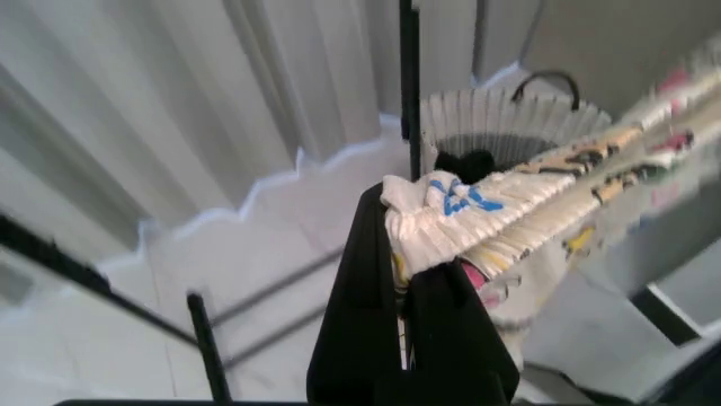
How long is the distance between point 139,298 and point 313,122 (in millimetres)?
828

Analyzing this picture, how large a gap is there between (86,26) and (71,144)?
35.5cm

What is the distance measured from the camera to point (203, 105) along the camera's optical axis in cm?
109.5

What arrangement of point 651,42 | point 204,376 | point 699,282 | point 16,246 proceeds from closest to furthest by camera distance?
point 16,246 → point 699,282 → point 204,376 → point 651,42

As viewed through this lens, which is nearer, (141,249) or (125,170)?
(125,170)

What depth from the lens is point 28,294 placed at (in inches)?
47.67

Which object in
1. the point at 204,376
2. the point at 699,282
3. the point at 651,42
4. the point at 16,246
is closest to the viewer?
the point at 16,246

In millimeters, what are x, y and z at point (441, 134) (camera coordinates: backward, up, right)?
(-1007, 196, 228)

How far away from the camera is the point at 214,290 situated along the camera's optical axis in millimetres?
1172

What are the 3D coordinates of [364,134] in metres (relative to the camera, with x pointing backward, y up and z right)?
(-1.464, 0.284, 0.023)

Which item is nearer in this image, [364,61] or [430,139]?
[430,139]

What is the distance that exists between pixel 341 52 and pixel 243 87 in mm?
329

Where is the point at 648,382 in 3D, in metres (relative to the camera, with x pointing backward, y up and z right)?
(-0.889, -0.436, 0.713)

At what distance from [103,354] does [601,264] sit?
1.502 metres

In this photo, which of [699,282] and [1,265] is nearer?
[699,282]

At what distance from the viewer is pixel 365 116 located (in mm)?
1404

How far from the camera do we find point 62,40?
822 mm

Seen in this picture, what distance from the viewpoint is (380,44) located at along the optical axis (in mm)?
1238

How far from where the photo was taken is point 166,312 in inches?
44.93

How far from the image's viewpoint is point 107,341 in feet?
3.616

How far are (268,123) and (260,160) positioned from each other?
17.3cm

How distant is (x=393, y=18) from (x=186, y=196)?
36.68 inches

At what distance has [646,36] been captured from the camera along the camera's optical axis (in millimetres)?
1191
